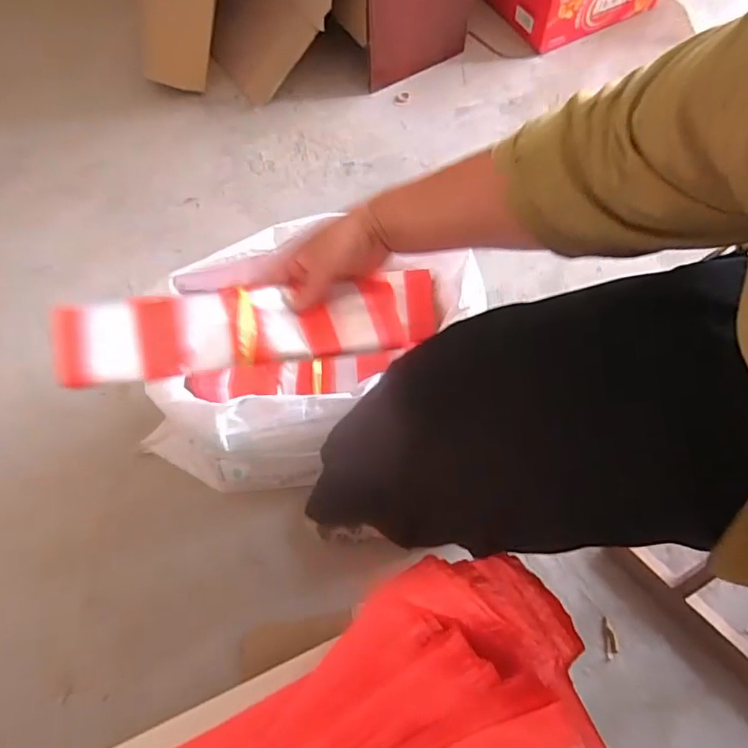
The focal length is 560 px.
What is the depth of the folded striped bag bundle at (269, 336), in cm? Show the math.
Edges: (54, 349), (436, 310)
Real span: about 35.4 cm
Span in the image = sqrt((436 - 54)^2 + (349 - 310)^2) = 384 px
Distance from the camera = focal length * real span / span in the image = 560 * 35.4 / 384 = 51.6 cm
